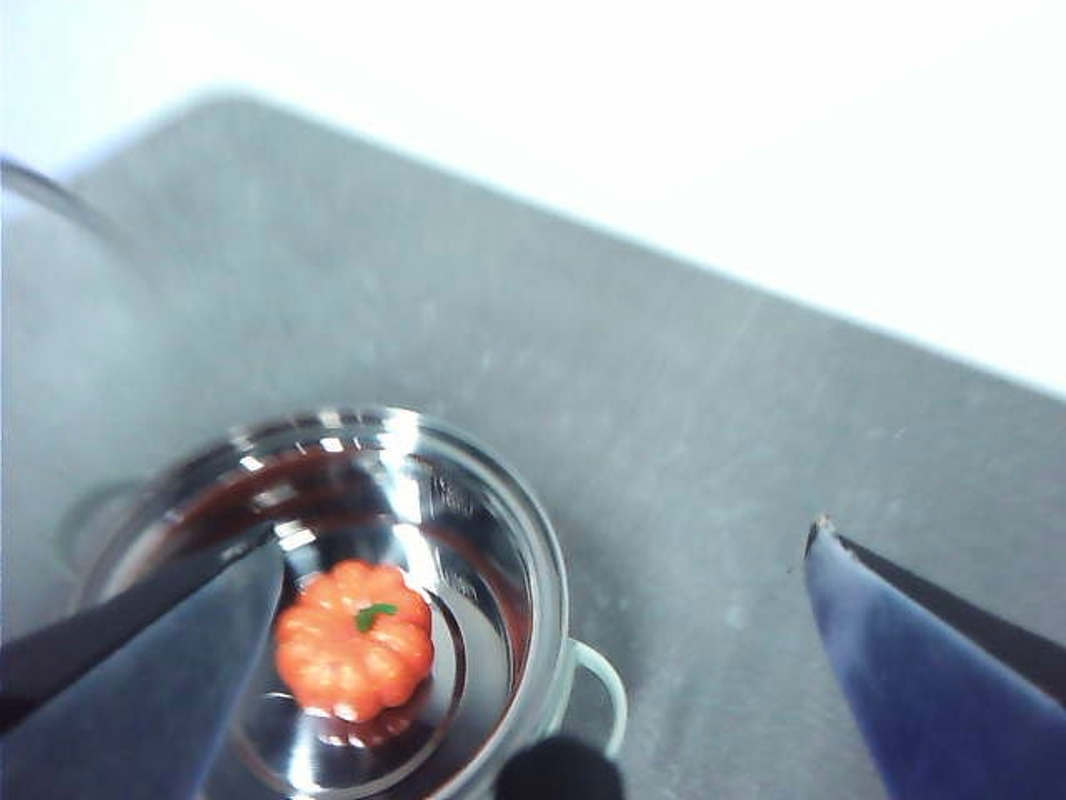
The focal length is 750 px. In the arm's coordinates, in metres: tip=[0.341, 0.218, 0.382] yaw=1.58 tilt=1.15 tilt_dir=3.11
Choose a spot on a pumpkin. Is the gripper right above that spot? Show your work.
Pumpkin: at (352, 640)
Spot straight below the gripper: below the image
Gap right in the image ≈ -0.072 m
Gap up in the image ≈ 0.099 m
Image right, in the arm's axes = (cos(yaw), sin(yaw)) = (cos(1.58), sin(1.58)) = (-0.009, 1.000)
Image up, in the arm's axes = (-sin(yaw), cos(yaw)) = (-1.000, -0.009)
Move = gap right * image right + gap up * image up = -0.072 * (-0.009, 1.000) + 0.099 * (-1.000, -0.009) = (-0.098, -0.073) m
Goal = tip + move = (0.341, 0.218) + (-0.098, -0.073) = (0.243, 0.145) m
Length of the move = sqrt((-0.098)^2 + (-0.073)^2) = 0.122 m
Lined up (within 0.02 m)? 0.122 >= 0.02, so no
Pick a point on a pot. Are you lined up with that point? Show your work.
Pot: at (415, 549)
Spot straight below the gripper: below the image
Gap right in the image ≈ -0.053 m
Gap up in the image ≈ 0.185 m
Image right, in the arm's axes = (cos(yaw), sin(yaw)) = (cos(1.58), sin(1.58)) = (-0.009, 1.000)
Image up, in the arm's axes = (-sin(yaw), cos(yaw)) = (-1.000, -0.009)
Move = gap right * image right + gap up * image up = -0.053 * (-0.009, 1.000) + 0.185 * (-1.000, -0.009) = (-0.185, -0.055) m
Goal = tip + move = (0.341, 0.218) + (-0.185, -0.055) = (0.156, 0.163) m
Length of the move = sqrt((-0.185)^2 + (-0.055)^2) = 0.193 m
Lined up (within 0.02 m)? 0.193 >= 0.02, so no
